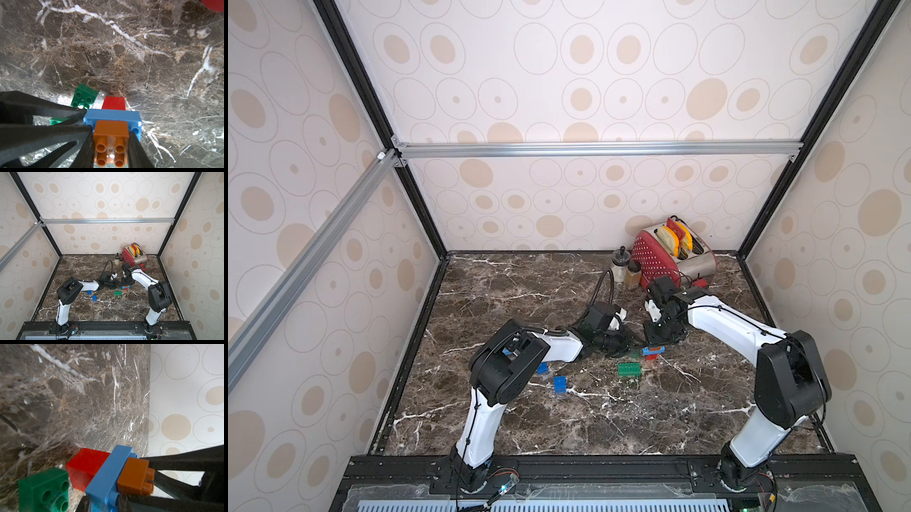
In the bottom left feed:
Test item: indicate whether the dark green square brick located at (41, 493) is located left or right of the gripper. Pretty sure it's left.
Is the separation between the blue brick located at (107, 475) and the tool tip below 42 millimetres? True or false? true
